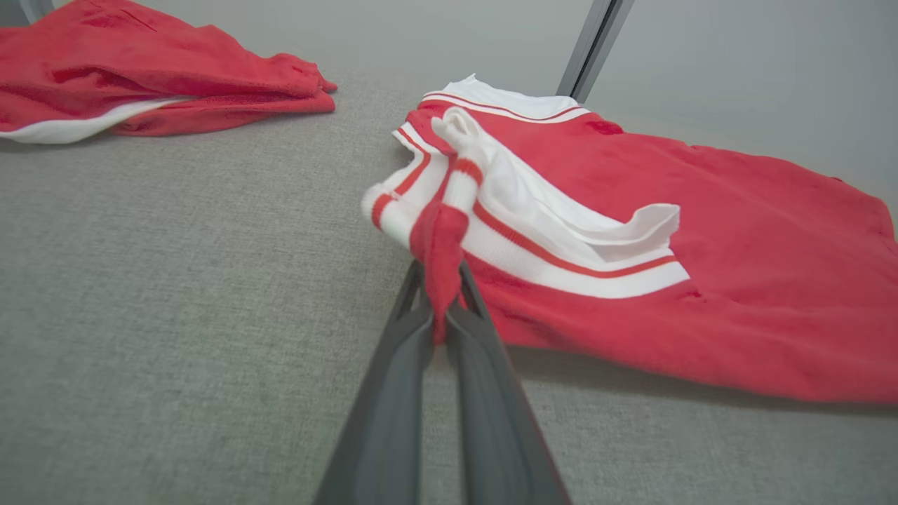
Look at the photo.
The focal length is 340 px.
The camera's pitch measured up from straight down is 39 deg.
